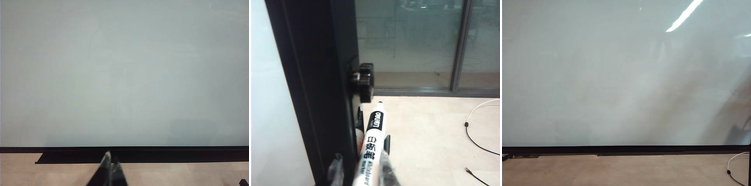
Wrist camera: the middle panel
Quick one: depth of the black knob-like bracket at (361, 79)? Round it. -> ~9 centimetres
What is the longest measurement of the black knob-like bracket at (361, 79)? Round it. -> ~2 centimetres
